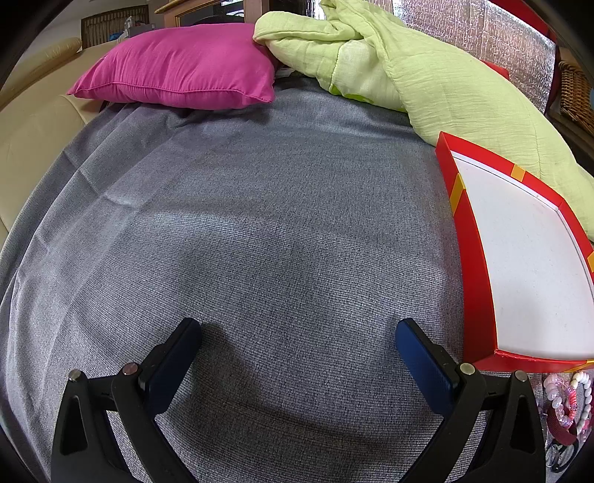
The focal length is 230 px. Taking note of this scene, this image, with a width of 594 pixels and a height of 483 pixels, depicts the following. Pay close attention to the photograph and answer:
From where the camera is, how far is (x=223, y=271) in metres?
0.145

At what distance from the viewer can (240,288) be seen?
0.451 ft

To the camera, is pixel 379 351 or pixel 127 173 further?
pixel 127 173

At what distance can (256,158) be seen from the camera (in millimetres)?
234

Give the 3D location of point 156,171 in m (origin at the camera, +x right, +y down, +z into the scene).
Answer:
(-0.180, -0.108, 0.237)

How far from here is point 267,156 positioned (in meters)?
0.234

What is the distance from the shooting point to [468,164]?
0.222 metres

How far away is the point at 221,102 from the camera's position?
0.862 ft

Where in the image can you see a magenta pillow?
(186, 63)

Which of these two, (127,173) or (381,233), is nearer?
(381,233)

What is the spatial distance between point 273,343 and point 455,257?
14.8cm

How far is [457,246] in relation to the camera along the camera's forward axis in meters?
0.152

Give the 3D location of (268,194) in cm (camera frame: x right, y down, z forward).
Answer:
(-2.4, -5.2, 19.0)

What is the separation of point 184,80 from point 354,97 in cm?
24.9

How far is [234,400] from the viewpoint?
9.8 cm

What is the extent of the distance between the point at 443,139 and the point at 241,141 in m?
0.253

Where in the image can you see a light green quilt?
[427,74]

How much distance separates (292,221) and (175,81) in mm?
295

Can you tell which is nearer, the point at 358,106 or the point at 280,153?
the point at 280,153

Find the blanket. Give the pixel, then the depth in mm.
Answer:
[260,223], 167 mm
